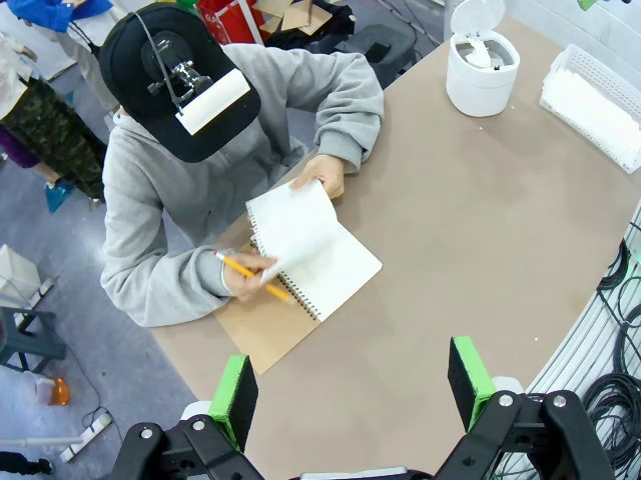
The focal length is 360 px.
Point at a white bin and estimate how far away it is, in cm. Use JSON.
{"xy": [18, 274], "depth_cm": 162.2}
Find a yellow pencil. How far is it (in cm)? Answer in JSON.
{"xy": [274, 290], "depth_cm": 61.2}
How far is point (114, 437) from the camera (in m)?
1.418
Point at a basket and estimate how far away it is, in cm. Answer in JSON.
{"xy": [573, 59], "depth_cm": 64.8}
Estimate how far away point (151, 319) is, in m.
0.612
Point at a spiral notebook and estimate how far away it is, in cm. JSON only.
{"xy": [324, 265], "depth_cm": 62.9}
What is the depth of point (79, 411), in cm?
149.8
